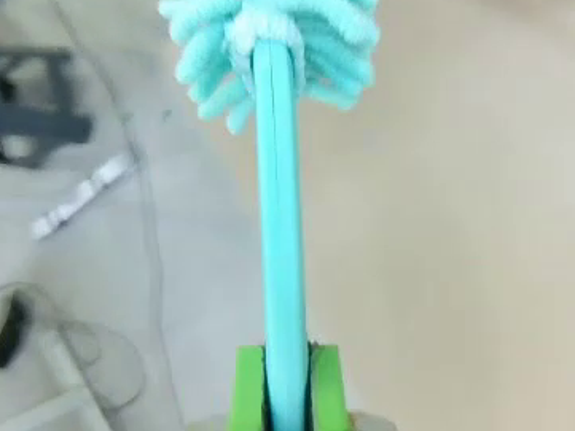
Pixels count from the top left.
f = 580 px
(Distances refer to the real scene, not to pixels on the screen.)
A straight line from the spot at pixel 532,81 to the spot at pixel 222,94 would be 0.40m long.
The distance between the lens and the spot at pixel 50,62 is 1.69m.
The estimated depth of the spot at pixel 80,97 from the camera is 1.77m.
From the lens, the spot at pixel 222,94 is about 0.16m away.
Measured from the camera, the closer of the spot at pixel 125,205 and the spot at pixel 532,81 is the spot at pixel 532,81.
